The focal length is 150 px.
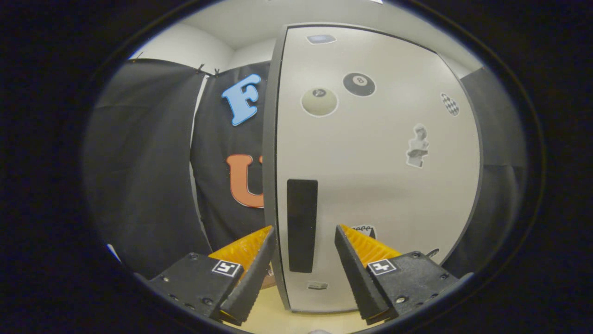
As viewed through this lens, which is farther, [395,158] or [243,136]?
[243,136]

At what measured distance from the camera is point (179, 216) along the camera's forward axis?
0.608 metres

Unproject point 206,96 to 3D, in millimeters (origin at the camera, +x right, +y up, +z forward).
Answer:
(-639, 561, 736)

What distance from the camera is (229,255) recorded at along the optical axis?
7.7cm

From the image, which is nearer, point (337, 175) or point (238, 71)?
point (337, 175)

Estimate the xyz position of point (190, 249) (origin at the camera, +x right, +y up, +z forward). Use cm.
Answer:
(-71.1, -59.9, 60.5)

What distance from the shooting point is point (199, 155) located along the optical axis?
76.0 cm

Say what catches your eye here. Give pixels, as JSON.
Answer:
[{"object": "dark vertical handle strip", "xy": [302, 224]}, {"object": "darker edge band", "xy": [270, 152]}, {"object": "cream billiard ball", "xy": [319, 101]}, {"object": "black eight ball", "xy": [359, 84]}, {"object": "light wood-coloured floor", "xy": [278, 320]}, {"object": "little statue bust", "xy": [418, 145]}]

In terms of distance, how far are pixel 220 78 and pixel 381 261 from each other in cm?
119.0

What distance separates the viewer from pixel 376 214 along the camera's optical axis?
0.172 metres

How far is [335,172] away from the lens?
0.181 meters

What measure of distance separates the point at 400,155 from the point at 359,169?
64 millimetres

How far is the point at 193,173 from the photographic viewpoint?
766mm

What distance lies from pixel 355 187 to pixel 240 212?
2.464ft

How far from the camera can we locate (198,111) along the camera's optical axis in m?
0.743

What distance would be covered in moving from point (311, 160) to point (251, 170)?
0.623 meters

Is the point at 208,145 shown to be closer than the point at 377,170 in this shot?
No

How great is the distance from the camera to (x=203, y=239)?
0.729m
